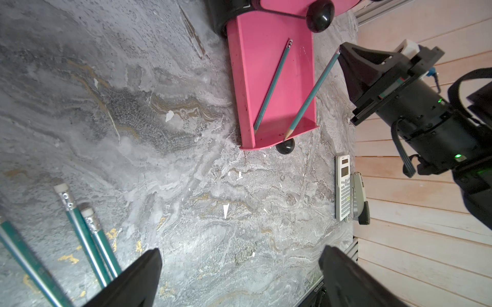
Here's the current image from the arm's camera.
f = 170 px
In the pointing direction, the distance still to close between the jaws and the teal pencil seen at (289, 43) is 25.9 cm.
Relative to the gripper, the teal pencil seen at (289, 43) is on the right.
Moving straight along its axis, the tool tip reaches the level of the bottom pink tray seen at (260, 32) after 22.2 cm.
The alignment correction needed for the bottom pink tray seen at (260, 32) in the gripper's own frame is 2.6 cm right and 12.4 cm up.
